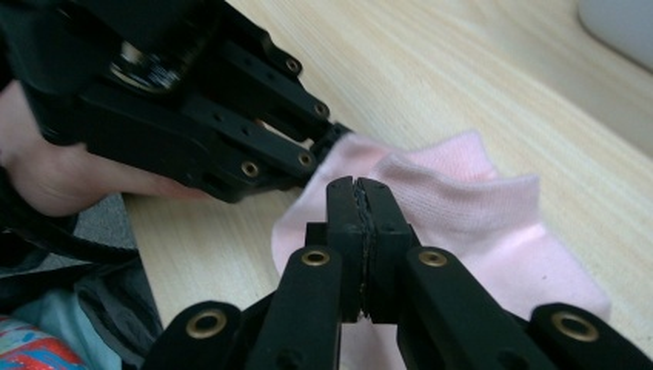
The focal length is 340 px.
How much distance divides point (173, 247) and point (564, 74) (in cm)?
22.6

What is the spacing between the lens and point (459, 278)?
0.200 feet

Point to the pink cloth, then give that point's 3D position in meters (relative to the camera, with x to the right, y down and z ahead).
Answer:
(468, 208), at (0.053, 0.009, 0.123)

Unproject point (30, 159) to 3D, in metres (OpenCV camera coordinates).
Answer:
(-0.107, -0.009, 0.120)

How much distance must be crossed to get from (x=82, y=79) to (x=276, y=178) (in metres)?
0.062

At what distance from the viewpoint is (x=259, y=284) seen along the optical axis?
0.506ft

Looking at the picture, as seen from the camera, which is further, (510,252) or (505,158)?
(505,158)

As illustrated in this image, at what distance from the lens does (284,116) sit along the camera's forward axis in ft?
0.456

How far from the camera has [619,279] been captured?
13.3 centimetres

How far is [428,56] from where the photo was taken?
200mm

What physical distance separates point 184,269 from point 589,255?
7.14 inches

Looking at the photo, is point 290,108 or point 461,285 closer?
point 461,285

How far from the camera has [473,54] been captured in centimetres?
19.6

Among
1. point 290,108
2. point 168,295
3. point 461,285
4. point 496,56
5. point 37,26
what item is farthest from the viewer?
point 496,56

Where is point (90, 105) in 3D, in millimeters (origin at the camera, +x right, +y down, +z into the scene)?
(-62, -21, 87)

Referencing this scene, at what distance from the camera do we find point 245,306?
0.151 metres

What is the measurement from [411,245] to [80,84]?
93 mm

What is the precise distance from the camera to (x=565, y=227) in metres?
0.145
